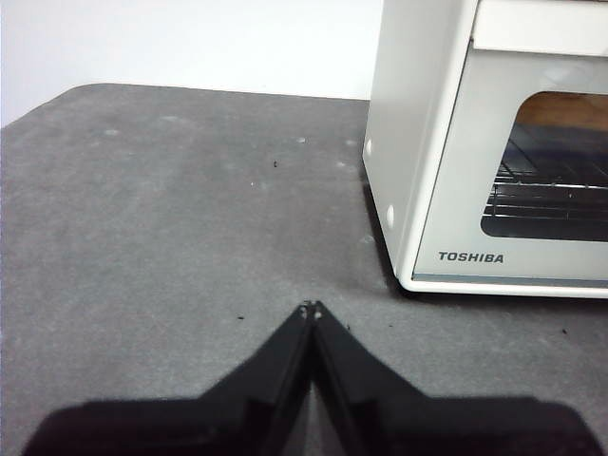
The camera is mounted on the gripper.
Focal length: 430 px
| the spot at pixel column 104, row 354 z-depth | 25 cm |
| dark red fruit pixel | No dark red fruit visible |
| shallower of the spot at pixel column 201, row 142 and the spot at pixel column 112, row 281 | The spot at pixel column 112, row 281 |
